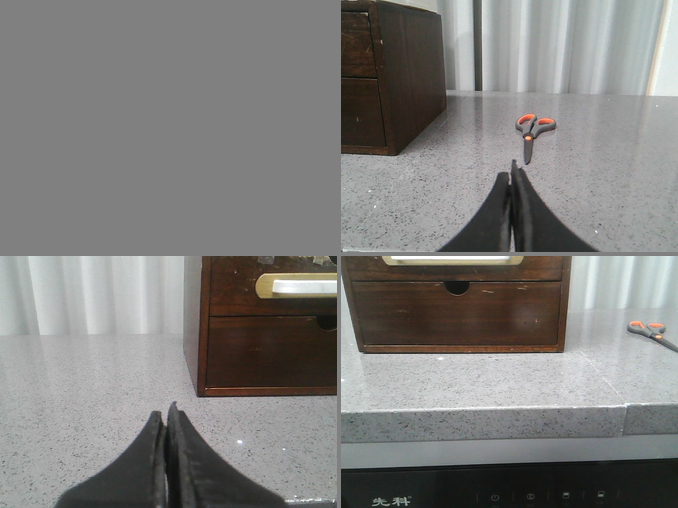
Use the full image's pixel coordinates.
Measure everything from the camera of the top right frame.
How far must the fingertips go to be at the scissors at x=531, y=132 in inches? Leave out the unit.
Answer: 13.7
